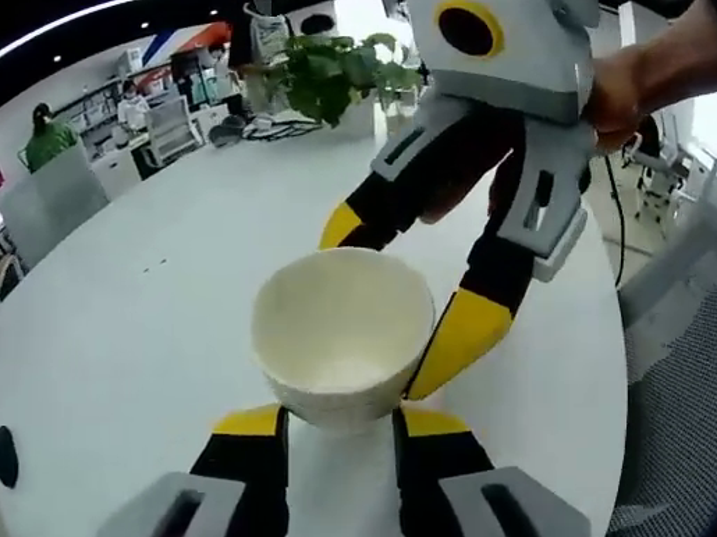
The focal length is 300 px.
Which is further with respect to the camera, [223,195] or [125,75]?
[125,75]

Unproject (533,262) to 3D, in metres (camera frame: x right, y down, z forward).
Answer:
(0.062, -0.002, 0.091)

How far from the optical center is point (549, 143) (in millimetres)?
91

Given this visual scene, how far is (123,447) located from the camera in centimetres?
16.6

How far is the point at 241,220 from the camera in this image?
0.437 metres

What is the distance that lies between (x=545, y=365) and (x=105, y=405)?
0.432 metres

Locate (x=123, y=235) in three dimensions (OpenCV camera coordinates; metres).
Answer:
(-0.484, -0.069, 0.463)

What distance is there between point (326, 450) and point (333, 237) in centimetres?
15.1

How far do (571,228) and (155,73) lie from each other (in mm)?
5346

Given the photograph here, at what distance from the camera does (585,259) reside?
11.94 inches

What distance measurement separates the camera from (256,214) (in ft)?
1.458

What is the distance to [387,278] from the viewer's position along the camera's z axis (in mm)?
130

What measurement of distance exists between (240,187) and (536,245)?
56.2cm

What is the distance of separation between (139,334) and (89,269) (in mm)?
291

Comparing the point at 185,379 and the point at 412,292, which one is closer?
the point at 412,292

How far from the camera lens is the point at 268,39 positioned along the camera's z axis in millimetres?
1162

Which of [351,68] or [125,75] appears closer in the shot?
[351,68]

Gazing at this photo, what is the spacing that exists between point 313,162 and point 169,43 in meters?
5.322

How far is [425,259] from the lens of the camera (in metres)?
0.331

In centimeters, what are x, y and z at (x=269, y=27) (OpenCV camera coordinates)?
(-44.8, -129.7, 112.6)

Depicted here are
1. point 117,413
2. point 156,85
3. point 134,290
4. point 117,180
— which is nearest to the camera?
point 117,413

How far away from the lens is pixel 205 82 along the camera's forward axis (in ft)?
9.152

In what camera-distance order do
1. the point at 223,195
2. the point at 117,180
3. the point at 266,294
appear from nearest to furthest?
the point at 266,294
the point at 223,195
the point at 117,180
